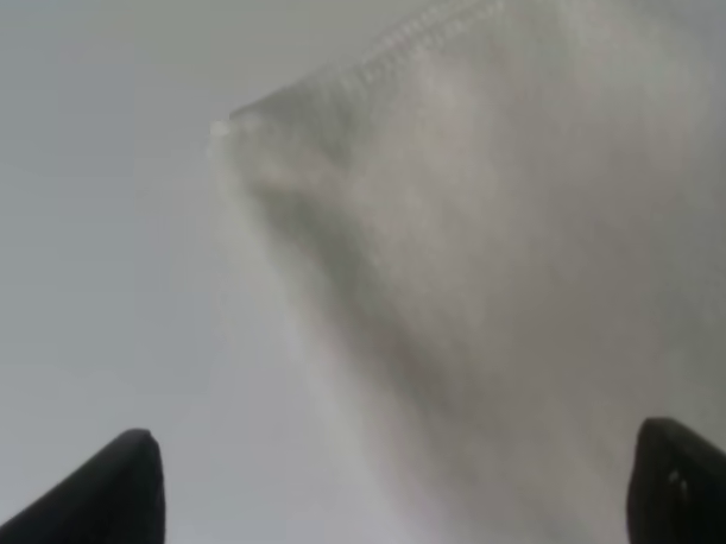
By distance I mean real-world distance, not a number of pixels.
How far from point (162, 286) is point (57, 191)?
5.5cm

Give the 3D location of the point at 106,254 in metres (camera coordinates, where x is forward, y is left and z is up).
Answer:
(0.246, 0.087, 0.006)

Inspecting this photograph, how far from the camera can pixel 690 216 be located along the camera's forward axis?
0.689 feet

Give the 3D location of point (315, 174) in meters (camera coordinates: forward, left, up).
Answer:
(0.224, 0.015, 0.030)

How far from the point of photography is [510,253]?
0.709ft

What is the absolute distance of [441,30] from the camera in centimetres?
22.8

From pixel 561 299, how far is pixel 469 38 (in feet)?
0.28

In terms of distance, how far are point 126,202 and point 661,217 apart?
0.17m

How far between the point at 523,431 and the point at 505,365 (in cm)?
1.9

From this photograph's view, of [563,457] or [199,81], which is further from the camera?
[199,81]

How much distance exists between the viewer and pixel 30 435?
24.0 centimetres

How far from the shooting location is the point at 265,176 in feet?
0.75

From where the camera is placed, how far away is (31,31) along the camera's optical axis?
270 mm

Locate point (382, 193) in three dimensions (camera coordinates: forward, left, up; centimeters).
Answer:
(22.3, -0.6, 2.4)

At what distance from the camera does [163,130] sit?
250 millimetres

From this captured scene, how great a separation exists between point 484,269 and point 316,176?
59 millimetres

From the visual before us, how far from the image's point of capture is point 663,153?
0.21m

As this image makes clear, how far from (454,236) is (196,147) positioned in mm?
93

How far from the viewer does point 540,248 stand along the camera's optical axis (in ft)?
0.70
